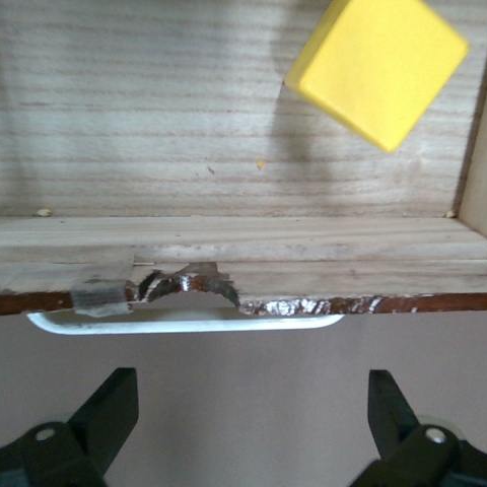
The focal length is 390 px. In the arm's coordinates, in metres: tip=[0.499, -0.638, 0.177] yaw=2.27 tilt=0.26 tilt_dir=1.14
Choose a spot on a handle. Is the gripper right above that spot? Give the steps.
Handle: at (187, 322)
Where the gripper would land: (243, 317)
Error right in the image ≈ -0.030 m
Error up in the image ≈ 0.007 m
Image right, in the arm's axes = (cos(yaw), sin(yaw)) = (cos(2.27), sin(2.27)) = (-0.644, 0.765)
Image up, in the arm's axes = (-sin(yaw), cos(yaw)) = (-0.765, -0.644)
Move = error right * image right + error up * image up = -0.030 * (-0.644, 0.765) + 0.007 * (-0.765, -0.644) = (0.014, -0.027) m
Target = tip + move = (0.499, -0.638) + (0.014, -0.027) = (0.513, -0.665) m
Distance to move = sqrt(0.014^2 + (-0.027)^2) = 0.030 m
Lined up (within 0.02 m)? 0.030 >= 0.02, so no
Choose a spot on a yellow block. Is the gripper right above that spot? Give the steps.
Yellow block: at (378, 66)
Where the gripper would land: (243, 317)
Error right in the image ≈ 0.056 m
Error up in the image ≈ 0.128 m
Image right, in the arm's axes = (cos(yaw), sin(yaw)) = (cos(2.27), sin(2.27)) = (-0.644, 0.765)
Image up, in the arm's axes = (-sin(yaw), cos(yaw)) = (-0.765, -0.644)
Move = error right * image right + error up * image up = 0.056 * (-0.644, 0.765) + 0.128 * (-0.765, -0.644) = (-0.134, -0.040) m
Target = tip + move = (0.499, -0.638) + (-0.134, -0.040) = (0.365, -0.678) m
Distance to move = sqrt((-0.134)^2 + (-0.040)^2) = 0.140 m
Lined up (within 0.02 m)? 0.140 >= 0.02, so no
